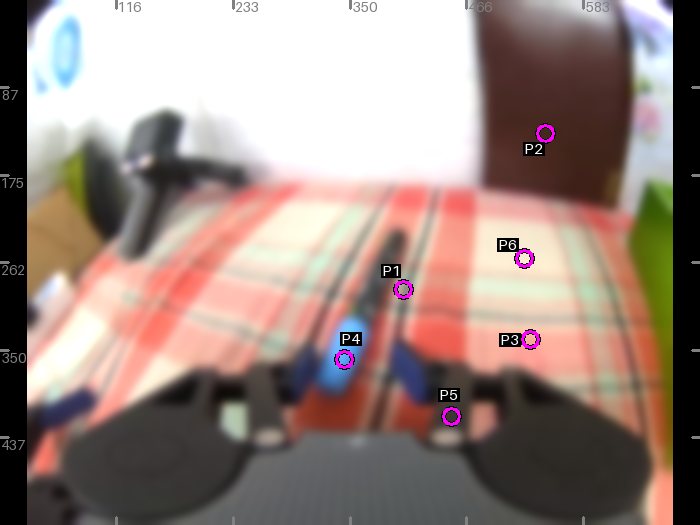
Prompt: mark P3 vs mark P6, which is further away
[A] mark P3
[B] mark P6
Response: B

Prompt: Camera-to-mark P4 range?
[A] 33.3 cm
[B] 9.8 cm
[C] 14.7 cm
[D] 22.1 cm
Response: C

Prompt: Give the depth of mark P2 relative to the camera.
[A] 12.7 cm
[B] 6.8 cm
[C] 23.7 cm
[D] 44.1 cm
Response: C

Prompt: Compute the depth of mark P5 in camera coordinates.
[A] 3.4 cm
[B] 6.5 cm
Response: B

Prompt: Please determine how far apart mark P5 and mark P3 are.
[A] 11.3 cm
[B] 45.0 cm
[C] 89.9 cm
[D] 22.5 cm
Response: A

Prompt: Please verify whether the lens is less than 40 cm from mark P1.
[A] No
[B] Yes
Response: B

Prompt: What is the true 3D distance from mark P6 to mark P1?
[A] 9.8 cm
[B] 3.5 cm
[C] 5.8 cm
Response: A

